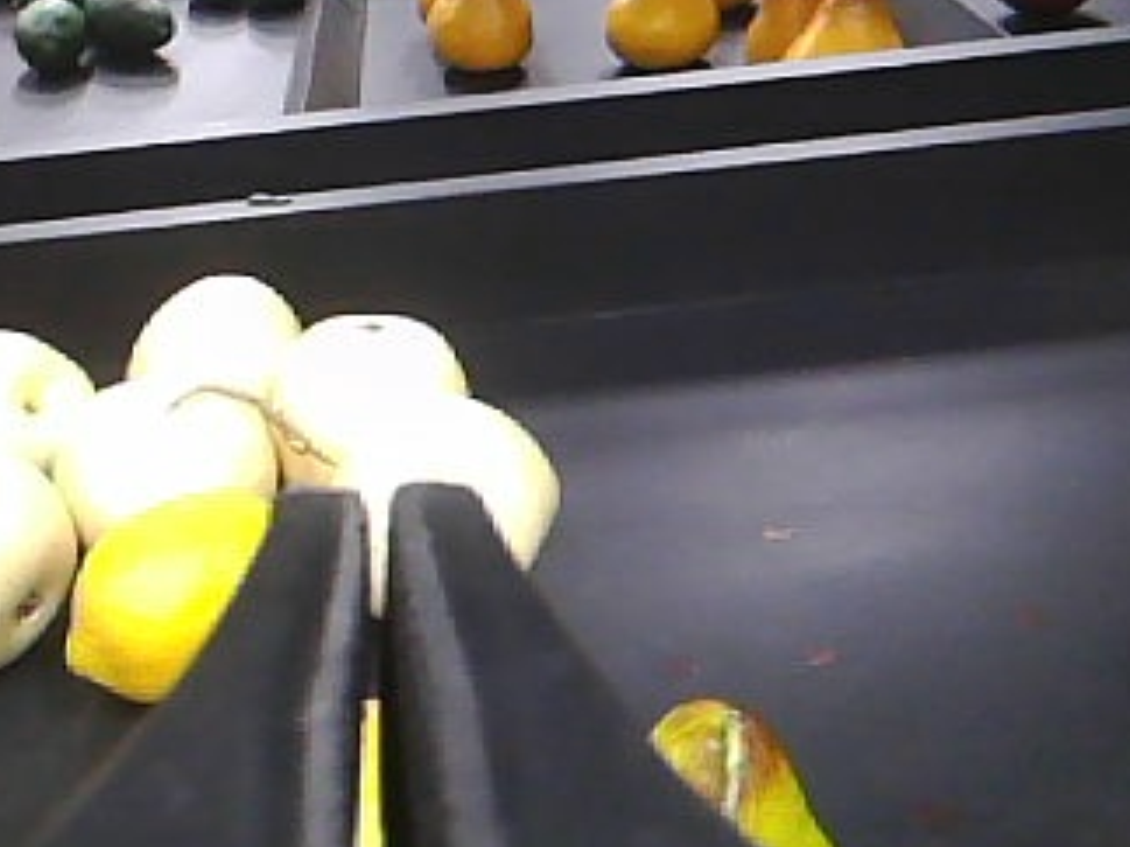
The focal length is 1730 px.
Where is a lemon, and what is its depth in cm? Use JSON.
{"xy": [155, 582], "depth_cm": 56.5}
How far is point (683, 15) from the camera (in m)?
1.163
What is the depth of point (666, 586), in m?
0.625
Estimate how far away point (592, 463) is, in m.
0.711
